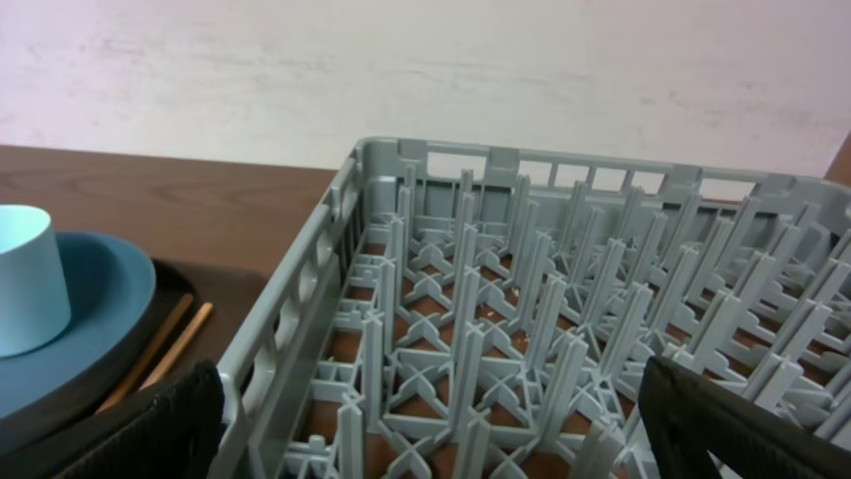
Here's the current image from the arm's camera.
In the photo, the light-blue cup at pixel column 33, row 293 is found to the left of the gripper.
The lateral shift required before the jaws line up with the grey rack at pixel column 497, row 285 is 2.5 in right.
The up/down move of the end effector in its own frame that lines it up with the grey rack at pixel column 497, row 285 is 4.8 in down.
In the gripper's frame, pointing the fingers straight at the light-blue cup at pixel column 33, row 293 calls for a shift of 9.9 in left and 3.0 in down.
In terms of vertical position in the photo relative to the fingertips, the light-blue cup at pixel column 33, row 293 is further up.
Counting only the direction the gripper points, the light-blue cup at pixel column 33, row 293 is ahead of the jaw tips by 6.4 in.
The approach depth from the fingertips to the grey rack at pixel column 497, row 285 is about 9.9 in.
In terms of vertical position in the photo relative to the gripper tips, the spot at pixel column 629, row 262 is further up.
